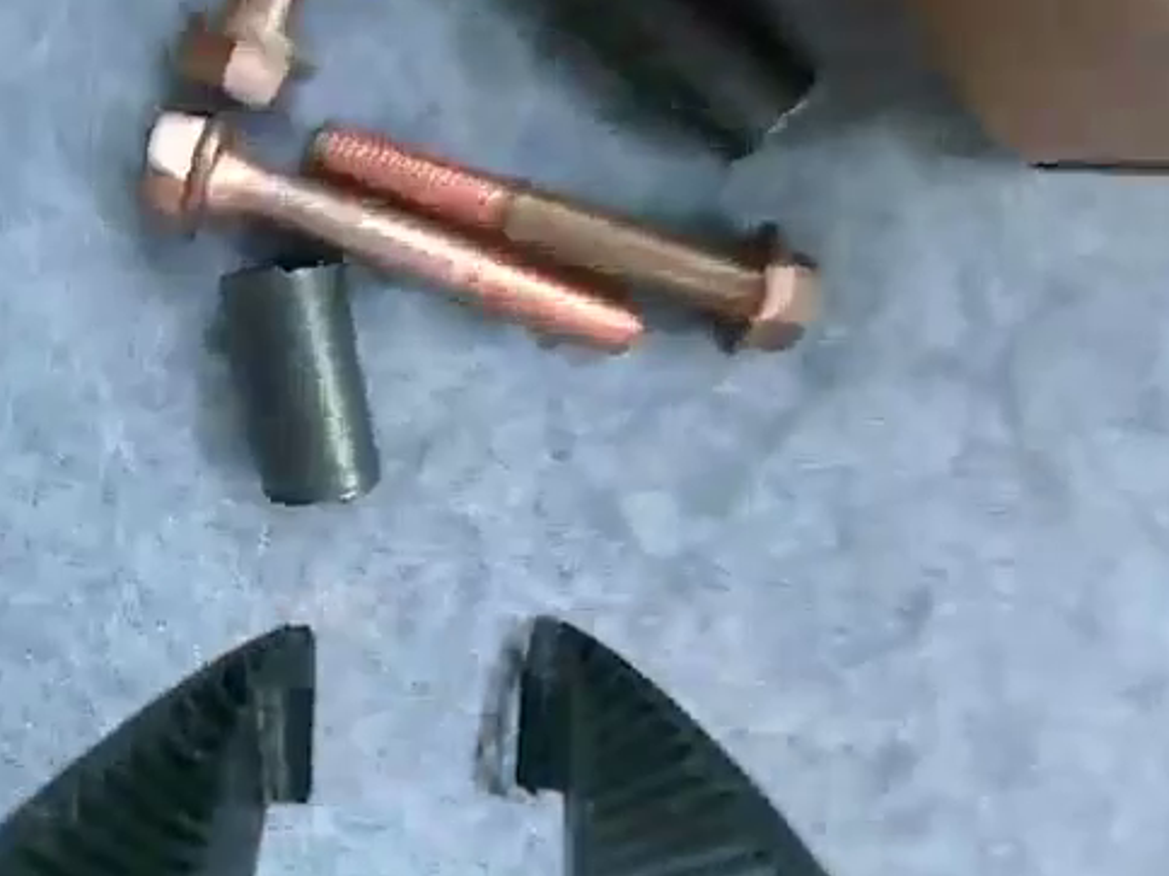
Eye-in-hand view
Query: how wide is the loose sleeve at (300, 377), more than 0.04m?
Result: No
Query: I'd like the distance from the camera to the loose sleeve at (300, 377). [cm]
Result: Roughly 16.8cm
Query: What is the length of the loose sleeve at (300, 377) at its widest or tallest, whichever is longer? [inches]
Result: Roughly 1.5in
